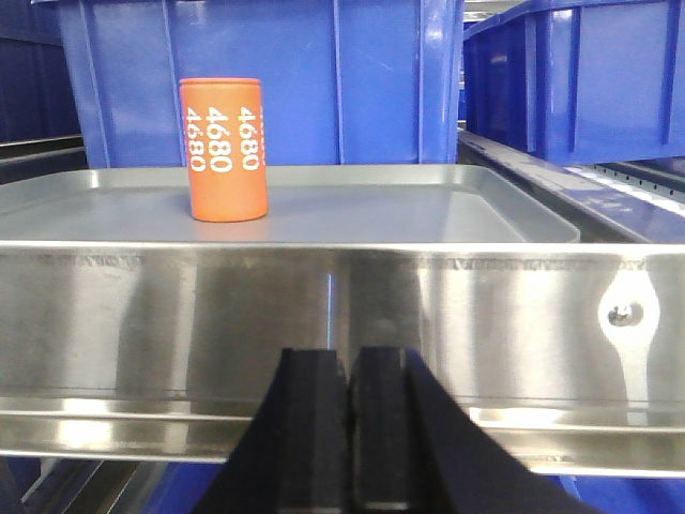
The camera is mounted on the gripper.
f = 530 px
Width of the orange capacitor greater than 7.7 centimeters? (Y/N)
N
